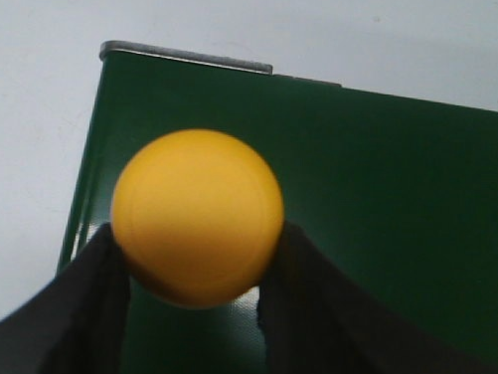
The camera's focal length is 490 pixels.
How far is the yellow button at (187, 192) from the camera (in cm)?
11.5
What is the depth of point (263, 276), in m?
0.11
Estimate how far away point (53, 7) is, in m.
0.31
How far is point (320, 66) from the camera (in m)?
0.31
